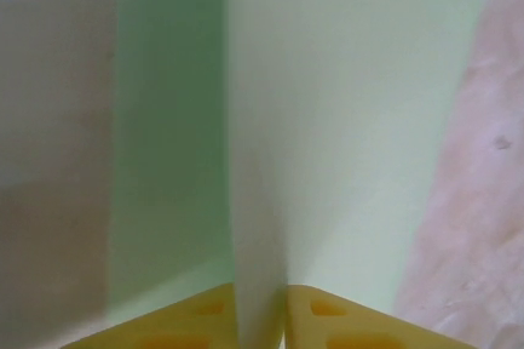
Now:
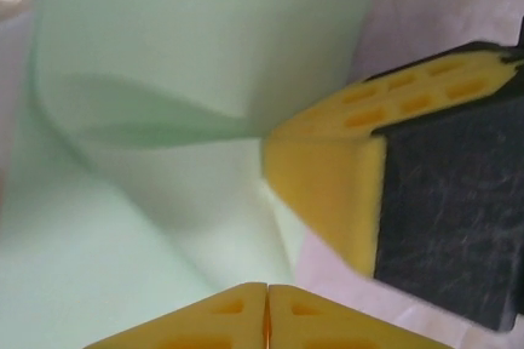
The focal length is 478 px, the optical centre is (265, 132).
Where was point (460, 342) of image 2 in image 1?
[491, 340]
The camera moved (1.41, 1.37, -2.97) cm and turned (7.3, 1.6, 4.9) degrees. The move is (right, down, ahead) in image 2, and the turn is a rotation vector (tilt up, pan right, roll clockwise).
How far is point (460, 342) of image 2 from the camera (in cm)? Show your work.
Match in image 1: (491, 340)
Lens distortion: small
Without the rotation = (491, 340) rotated by (-7.3, -1.6, -4.9) degrees = (509, 392)
Disparity in y = 392 - 342 = 50 px
Pixels from centre = 392 - 132 = 260 px
Depth = (focal length × move down - pixels from centre × move ahead) / disparity = (478 × 1.37 - 260 × (-2.97)) / 50 = (654.86 - (-772.2)) / 50 = 1427.06 / 50 = 28.5 cm
